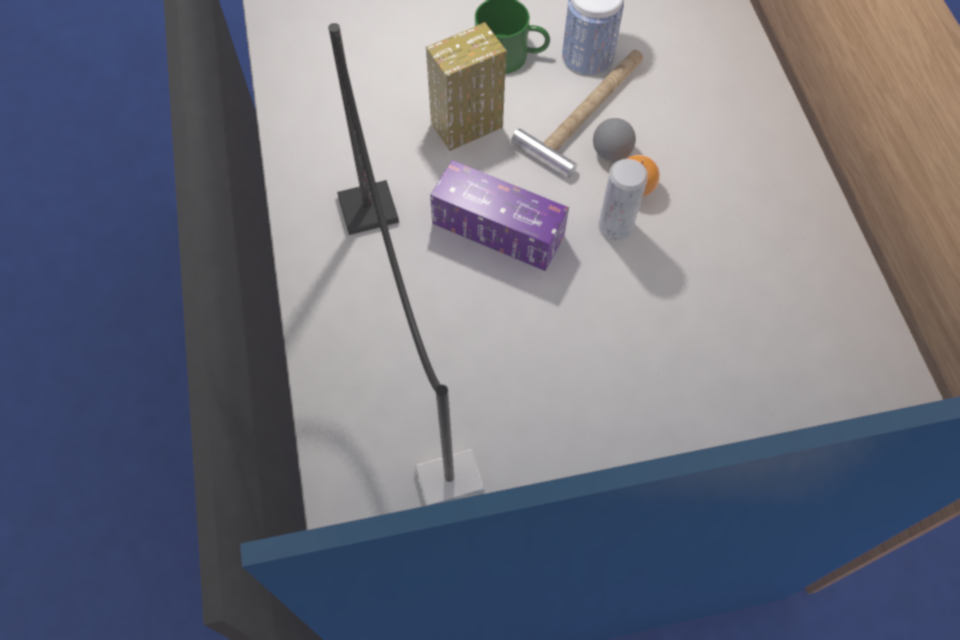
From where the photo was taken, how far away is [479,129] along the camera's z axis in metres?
1.40

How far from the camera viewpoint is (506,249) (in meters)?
1.30

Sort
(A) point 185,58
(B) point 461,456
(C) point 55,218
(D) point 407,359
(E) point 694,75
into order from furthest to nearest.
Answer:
(C) point 55,218 > (E) point 694,75 > (A) point 185,58 > (D) point 407,359 > (B) point 461,456

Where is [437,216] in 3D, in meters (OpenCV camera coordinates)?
(-0.063, -0.154, 1.315)

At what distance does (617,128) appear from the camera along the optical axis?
134.3 cm

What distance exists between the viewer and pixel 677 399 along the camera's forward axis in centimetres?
121.1

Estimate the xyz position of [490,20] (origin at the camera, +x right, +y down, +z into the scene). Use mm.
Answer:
(18, -502, 1481)

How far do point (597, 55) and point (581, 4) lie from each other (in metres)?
0.10

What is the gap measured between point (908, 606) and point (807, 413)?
3.326ft

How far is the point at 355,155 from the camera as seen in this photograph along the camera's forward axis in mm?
1223

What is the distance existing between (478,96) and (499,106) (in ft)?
0.19

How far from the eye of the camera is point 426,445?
1.18 m

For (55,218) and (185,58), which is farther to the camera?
(55,218)

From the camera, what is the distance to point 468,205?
126.5 centimetres

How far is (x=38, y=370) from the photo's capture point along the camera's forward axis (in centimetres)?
218.4

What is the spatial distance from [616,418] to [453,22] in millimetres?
766

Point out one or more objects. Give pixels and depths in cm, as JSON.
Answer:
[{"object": "hammer", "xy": [575, 120], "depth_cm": 140.3}, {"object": "ball", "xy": [614, 139], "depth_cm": 134.2}]
